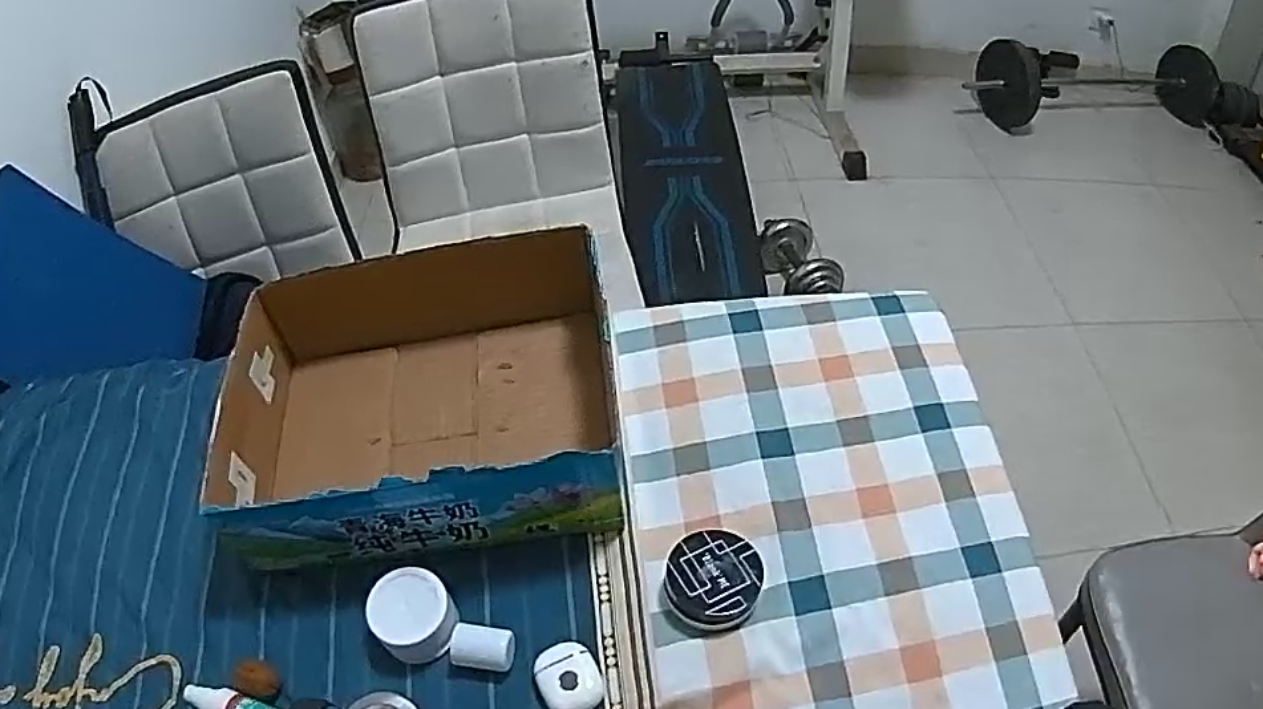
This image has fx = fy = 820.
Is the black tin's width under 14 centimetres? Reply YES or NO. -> YES
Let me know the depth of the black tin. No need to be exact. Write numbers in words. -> sixty centimetres
